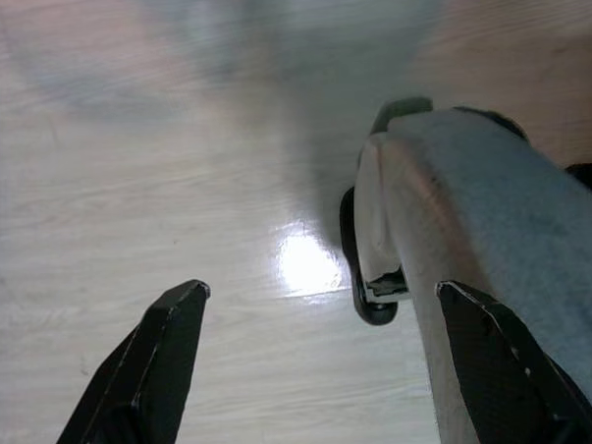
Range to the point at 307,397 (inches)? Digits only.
23.8
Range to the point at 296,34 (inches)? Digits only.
19.8
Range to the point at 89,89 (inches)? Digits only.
20.3
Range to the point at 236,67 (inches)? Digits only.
20.1
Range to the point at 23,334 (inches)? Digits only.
23.0
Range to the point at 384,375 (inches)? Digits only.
23.6
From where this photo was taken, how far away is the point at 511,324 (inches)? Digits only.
3.2
